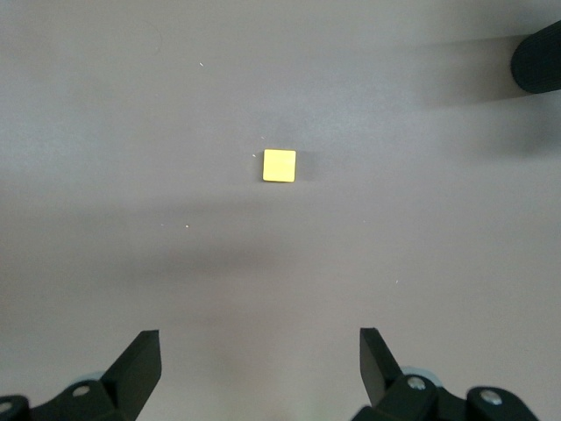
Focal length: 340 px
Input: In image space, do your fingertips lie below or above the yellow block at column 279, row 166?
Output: Below
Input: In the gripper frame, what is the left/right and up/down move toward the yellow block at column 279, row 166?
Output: 0.4 inches to the right, 3.5 inches up
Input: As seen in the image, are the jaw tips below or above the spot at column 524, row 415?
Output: Above
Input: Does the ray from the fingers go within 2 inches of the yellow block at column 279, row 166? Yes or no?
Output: No
